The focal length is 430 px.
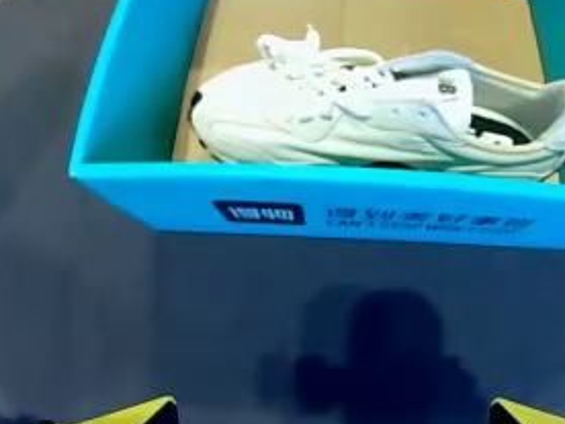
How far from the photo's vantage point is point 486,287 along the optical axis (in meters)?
0.323

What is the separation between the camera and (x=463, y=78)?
258mm

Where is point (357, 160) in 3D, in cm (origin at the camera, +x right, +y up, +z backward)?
(5.0, 3.5, -28.7)

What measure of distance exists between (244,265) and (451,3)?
1.115 feet

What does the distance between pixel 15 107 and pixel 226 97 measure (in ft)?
0.976

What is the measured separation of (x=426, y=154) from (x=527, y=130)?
11.0 cm

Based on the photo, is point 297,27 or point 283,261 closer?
point 283,261

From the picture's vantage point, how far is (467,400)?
300 mm

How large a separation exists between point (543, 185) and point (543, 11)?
28.7 cm

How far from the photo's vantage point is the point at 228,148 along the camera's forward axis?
317 millimetres

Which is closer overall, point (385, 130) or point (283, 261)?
point (385, 130)

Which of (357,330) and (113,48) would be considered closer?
(113,48)

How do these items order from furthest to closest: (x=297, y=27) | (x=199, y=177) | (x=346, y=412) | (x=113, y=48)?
(x=297, y=27)
(x=346, y=412)
(x=113, y=48)
(x=199, y=177)

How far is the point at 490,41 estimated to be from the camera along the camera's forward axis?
38.0 centimetres

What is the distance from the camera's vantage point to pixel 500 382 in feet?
0.986

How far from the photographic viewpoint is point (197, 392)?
1.068ft

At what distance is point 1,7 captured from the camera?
0.489 metres

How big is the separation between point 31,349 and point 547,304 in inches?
18.69

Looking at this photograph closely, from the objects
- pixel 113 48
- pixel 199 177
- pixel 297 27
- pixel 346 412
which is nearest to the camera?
pixel 199 177

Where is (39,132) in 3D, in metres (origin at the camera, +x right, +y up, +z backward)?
(-0.265, 0.090, -0.411)

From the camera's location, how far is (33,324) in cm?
35.6

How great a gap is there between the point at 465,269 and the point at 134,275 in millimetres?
281

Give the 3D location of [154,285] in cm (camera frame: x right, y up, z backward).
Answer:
(-11.0, -6.1, -35.3)
